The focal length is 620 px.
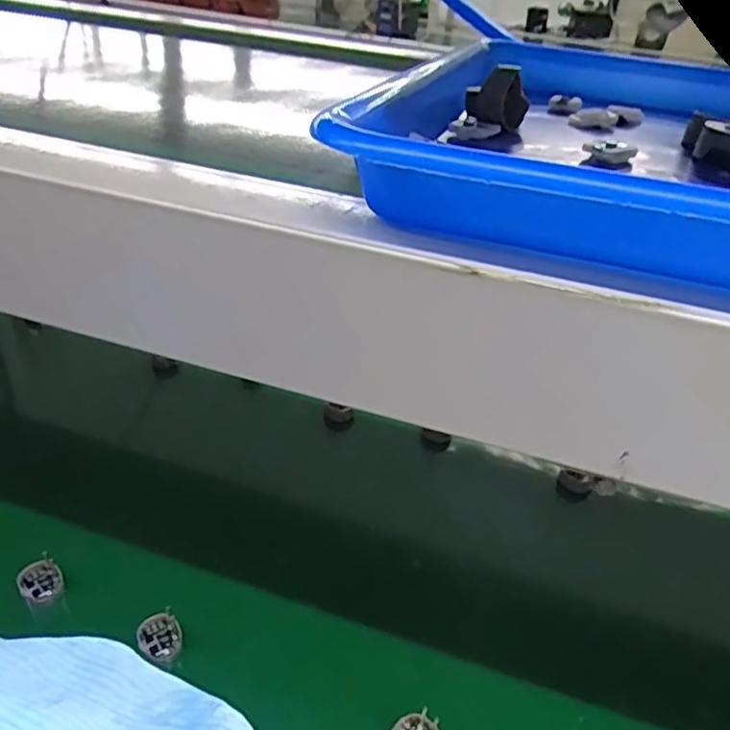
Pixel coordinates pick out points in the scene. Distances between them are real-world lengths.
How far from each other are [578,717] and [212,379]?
0.643 m

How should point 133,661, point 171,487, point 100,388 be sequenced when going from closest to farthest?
point 133,661, point 100,388, point 171,487

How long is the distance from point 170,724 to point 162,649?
0.088 m

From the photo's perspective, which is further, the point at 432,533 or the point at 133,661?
the point at 432,533

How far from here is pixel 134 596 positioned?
1.429 ft

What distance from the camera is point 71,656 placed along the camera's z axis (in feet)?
1.132

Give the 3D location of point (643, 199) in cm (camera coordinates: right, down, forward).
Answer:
(6.5, -3.9, 14.5)

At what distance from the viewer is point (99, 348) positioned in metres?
0.744

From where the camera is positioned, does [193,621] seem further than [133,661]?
Yes

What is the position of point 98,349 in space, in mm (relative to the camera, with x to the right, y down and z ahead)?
(-321, -19, 745)

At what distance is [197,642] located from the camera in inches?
16.33

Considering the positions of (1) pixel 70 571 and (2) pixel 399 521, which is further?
(2) pixel 399 521

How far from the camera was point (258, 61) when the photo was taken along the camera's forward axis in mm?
642

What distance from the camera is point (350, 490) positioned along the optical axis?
101.6 cm

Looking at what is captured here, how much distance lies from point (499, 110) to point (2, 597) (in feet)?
1.382

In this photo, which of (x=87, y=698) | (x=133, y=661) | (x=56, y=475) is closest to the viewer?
(x=87, y=698)

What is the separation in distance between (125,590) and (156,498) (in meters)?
0.709

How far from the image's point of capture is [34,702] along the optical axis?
29.9cm

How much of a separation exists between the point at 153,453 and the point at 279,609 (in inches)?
26.95

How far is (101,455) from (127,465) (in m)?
0.046

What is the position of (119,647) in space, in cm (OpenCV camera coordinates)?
(-14.3, 16.5, 36.1)

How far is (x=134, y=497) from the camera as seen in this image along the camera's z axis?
109.8cm

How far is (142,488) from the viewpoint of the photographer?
108.7 centimetres
